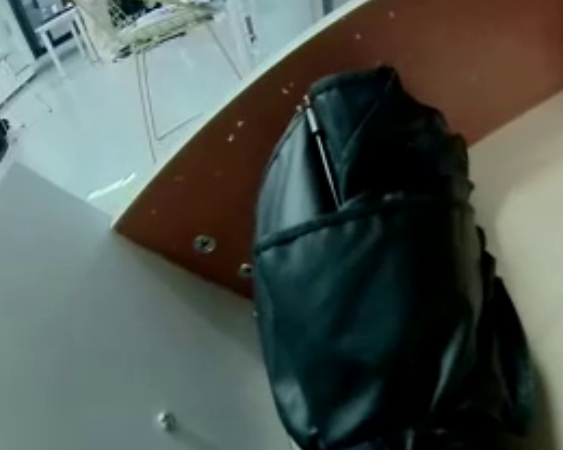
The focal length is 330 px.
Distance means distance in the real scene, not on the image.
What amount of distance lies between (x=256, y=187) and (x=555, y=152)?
147 mm

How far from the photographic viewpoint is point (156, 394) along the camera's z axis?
0.12m

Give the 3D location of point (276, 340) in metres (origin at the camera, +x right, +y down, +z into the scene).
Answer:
(-0.003, 0.030, 0.086)

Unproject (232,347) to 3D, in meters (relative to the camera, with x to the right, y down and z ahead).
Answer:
(-0.028, 0.062, 0.170)

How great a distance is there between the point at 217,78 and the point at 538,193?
5.427 feet

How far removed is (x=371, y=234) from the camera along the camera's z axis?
7.8 centimetres

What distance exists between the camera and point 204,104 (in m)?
1.50

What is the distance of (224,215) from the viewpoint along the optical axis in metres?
0.17

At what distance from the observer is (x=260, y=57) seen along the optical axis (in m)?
0.89

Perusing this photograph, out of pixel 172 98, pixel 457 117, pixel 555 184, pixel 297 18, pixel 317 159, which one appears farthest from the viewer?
pixel 172 98

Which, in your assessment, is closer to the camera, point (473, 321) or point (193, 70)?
point (473, 321)

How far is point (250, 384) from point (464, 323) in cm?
12.4

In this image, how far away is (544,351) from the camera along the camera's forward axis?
85 millimetres

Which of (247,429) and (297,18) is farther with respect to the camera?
(297,18)

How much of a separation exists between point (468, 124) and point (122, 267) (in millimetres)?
179

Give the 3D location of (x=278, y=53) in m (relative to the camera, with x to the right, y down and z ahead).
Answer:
(-0.004, -0.069, 0.133)

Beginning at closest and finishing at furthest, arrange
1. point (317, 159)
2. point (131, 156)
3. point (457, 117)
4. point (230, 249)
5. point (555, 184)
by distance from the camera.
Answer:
point (317, 159)
point (555, 184)
point (457, 117)
point (230, 249)
point (131, 156)

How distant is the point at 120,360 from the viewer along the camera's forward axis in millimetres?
121

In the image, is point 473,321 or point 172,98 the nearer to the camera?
point 473,321

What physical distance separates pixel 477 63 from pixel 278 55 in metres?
0.09

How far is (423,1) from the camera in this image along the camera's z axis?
114mm

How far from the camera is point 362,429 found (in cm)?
6.4
